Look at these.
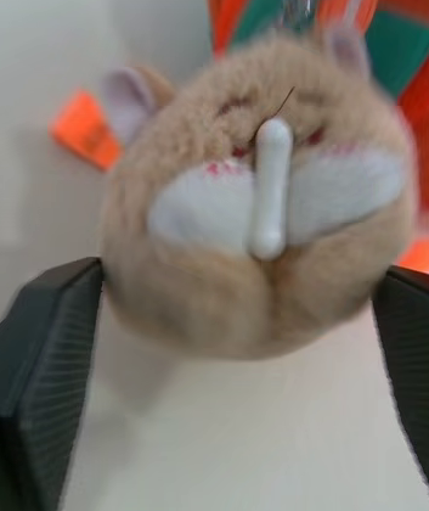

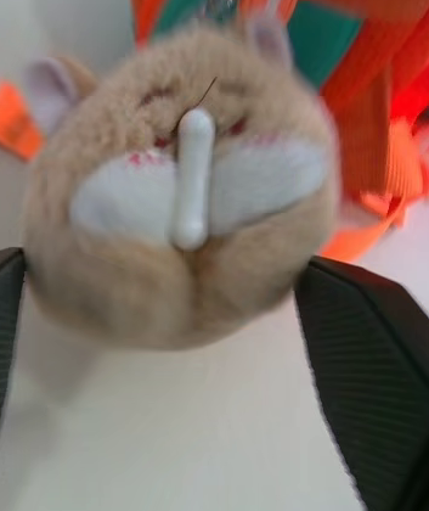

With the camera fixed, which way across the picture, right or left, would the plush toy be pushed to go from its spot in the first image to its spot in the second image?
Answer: left
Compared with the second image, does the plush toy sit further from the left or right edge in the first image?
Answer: left
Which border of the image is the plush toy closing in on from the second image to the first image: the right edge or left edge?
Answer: right edge
